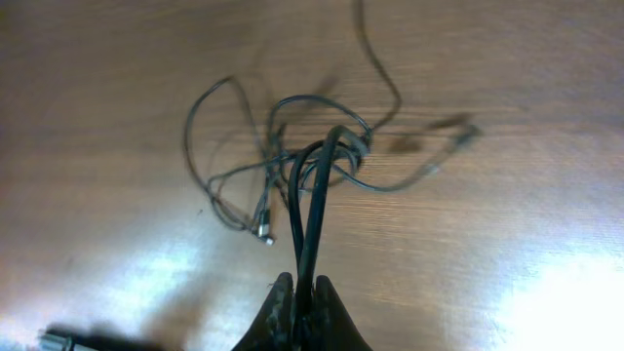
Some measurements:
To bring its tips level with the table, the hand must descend 25.0 cm.
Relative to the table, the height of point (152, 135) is 0.0 cm.
